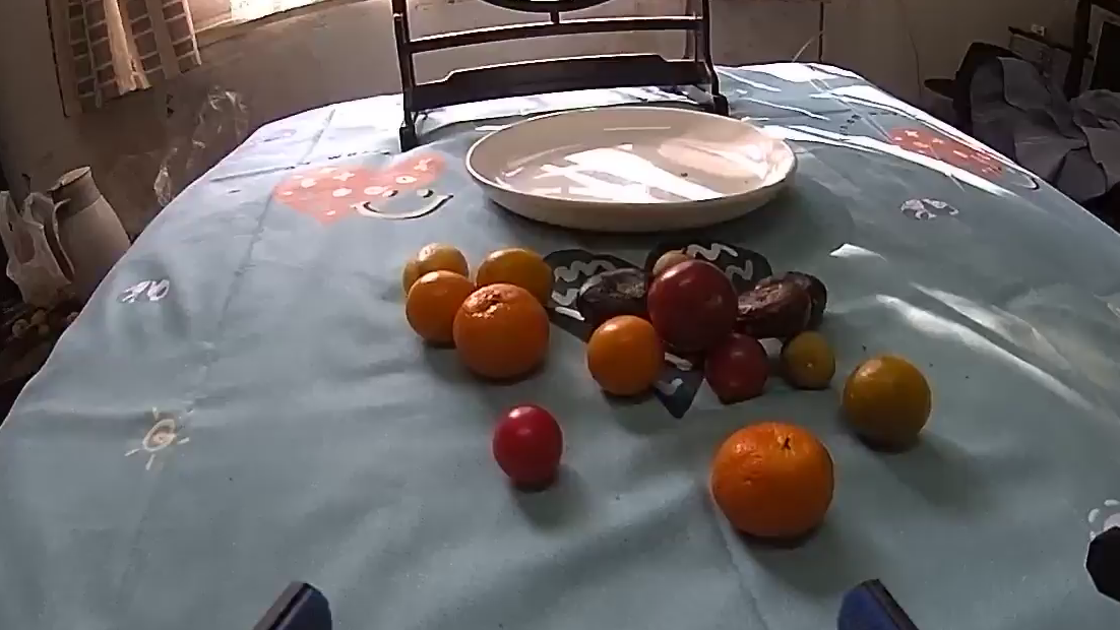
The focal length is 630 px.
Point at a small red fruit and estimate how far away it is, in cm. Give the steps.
Pixel: (530, 434)
Edges: (527, 405), (527, 487)
Size in pixels = 487 - 405 = 82 px
True size ~ 3.1 cm
Depth = focal length * true size / size in pixels = 630 * 3.1 / 82 = 23.8 cm
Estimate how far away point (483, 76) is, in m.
0.63
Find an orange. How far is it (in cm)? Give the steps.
Pixel: (772, 470)
Edges: (771, 423), (771, 538)
Size in pixels = 538 - 423 = 115 px
True size ~ 4.1 cm
Depth = focal length * true size / size in pixels = 630 * 4.1 / 115 = 22.5 cm
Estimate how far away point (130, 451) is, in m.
0.26
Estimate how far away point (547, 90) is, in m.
0.65
